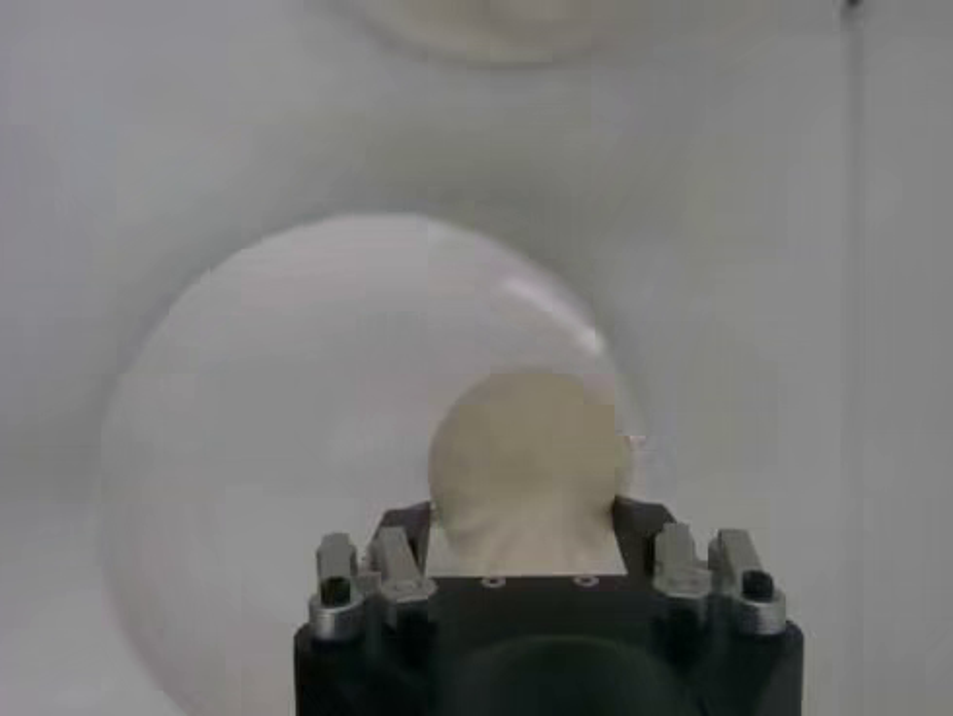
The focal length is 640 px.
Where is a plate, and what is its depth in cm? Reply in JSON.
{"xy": [259, 430], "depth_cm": 35.8}
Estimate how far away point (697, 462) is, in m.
0.449
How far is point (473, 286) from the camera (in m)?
0.388
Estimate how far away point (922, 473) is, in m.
0.514
